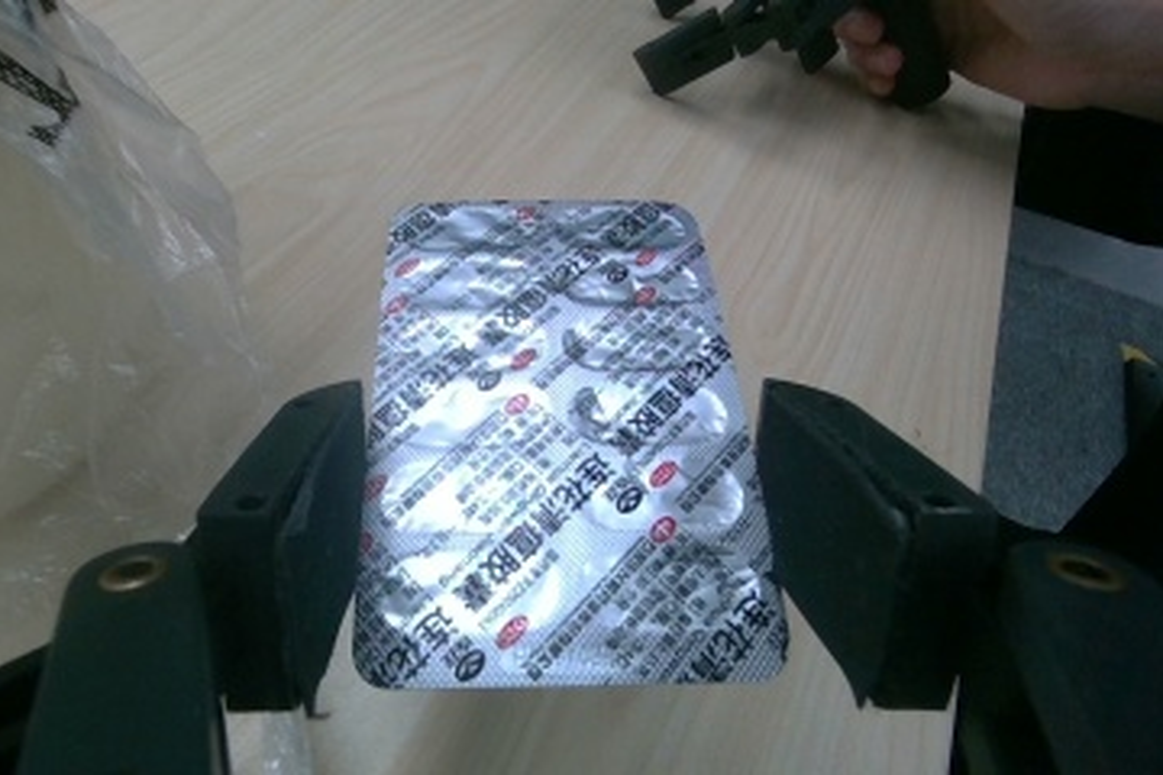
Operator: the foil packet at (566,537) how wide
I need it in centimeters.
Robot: The foil packet at (566,537) is approximately 5.2 centimeters in width.
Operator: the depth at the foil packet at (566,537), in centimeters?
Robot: The foil packet at (566,537) lies at roughly 9.0 centimeters from the camera.
